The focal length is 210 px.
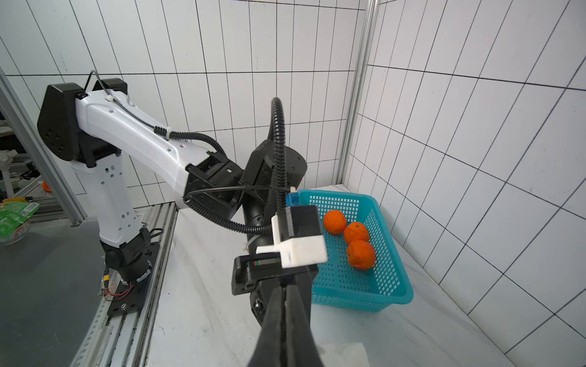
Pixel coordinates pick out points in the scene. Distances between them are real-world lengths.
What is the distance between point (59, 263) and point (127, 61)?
55.6 centimetres

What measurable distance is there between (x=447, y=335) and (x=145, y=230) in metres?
0.727

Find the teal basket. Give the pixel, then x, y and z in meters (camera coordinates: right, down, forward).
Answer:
(389, 286), at (0.243, 0.222, 0.473)

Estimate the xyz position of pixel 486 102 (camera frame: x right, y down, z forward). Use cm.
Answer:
(40.9, -15.1, 41.2)

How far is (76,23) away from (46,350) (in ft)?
2.232

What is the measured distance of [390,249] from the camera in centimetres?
50.7

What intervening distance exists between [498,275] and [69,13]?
1103 millimetres

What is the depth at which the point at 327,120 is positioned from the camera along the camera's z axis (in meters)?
0.822

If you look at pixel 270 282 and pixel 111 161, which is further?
pixel 111 161

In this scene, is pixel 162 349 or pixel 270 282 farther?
pixel 162 349

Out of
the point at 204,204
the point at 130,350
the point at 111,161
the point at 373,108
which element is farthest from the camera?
the point at 373,108

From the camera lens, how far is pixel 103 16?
0.501 metres

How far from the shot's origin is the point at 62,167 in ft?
2.045

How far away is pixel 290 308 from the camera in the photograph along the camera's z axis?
7.9 cm

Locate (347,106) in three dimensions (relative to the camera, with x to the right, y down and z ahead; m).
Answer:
(0.253, -0.287, 0.819)

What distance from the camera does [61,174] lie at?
24.75 inches

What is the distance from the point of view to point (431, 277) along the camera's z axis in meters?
0.572

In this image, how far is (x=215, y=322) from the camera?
459mm
